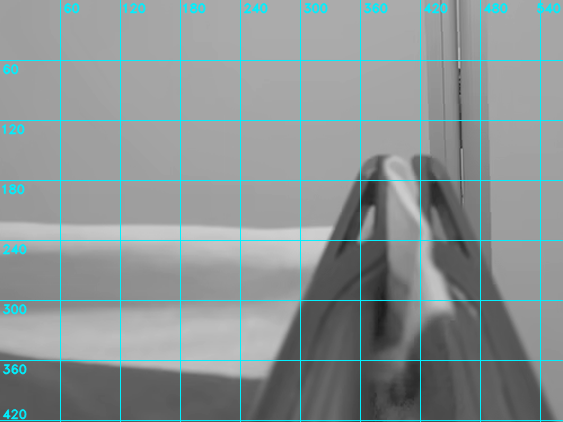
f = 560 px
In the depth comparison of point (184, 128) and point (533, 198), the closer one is point (533, 198).
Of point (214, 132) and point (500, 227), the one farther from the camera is point (214, 132).
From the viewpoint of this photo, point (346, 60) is 68.4 cm away.
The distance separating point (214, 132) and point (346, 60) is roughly 20.7 cm.
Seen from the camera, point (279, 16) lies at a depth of 71.9 cm.
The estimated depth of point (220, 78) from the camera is 76.5 cm.
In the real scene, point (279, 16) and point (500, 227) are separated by 39.0 cm, point to point.
